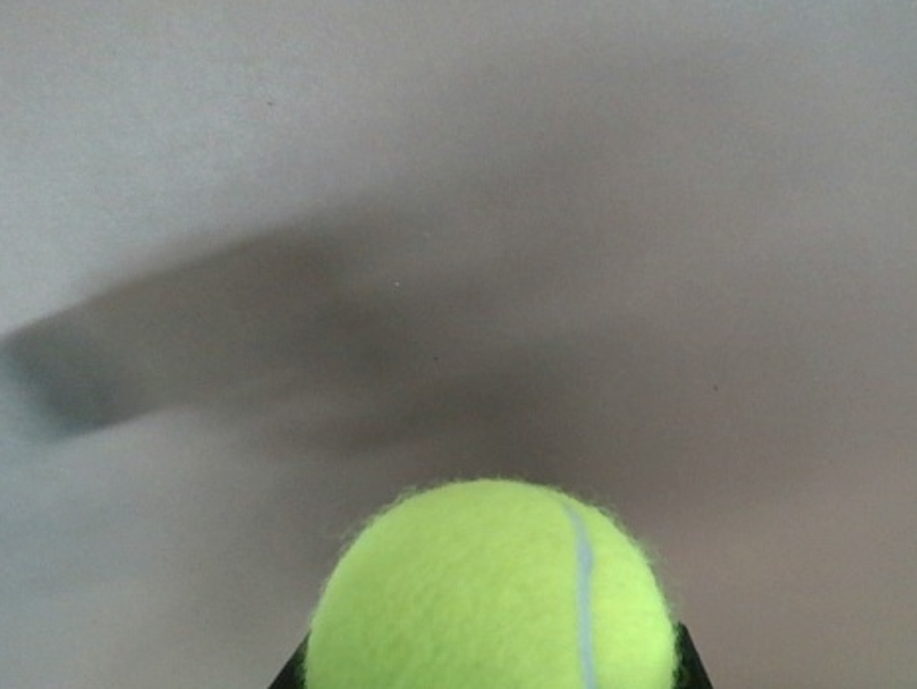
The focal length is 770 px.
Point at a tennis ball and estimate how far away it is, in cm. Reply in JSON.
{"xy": [490, 660], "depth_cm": 10.5}
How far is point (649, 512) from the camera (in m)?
0.45
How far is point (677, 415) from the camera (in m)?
0.42
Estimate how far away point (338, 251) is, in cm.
40.4
